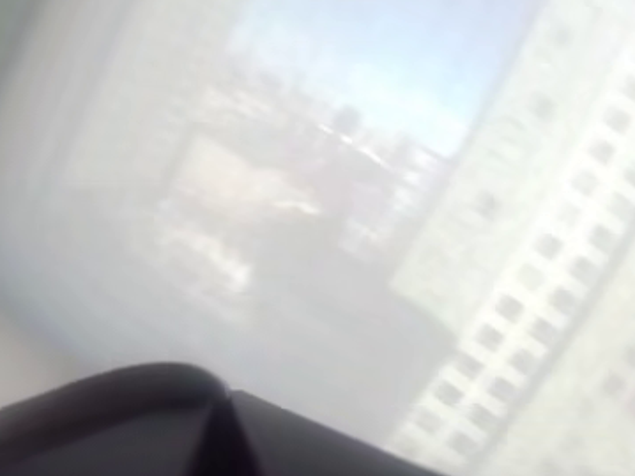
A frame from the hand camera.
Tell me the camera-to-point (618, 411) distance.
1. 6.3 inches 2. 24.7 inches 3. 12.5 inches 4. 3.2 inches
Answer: 2. 24.7 inches
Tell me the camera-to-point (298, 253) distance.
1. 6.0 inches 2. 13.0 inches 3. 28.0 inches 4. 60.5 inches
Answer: 3. 28.0 inches
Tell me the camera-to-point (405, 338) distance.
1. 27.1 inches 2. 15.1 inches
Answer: 1. 27.1 inches
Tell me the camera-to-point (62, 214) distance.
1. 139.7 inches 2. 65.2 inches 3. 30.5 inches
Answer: 3. 30.5 inches
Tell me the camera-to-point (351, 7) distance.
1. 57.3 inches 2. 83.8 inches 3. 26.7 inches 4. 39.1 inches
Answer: 3. 26.7 inches
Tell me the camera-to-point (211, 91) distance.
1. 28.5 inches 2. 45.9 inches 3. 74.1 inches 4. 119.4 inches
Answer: 1. 28.5 inches
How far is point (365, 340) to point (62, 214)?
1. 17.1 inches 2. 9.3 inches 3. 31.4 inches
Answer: 1. 17.1 inches
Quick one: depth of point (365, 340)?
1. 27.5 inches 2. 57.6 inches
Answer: 1. 27.5 inches
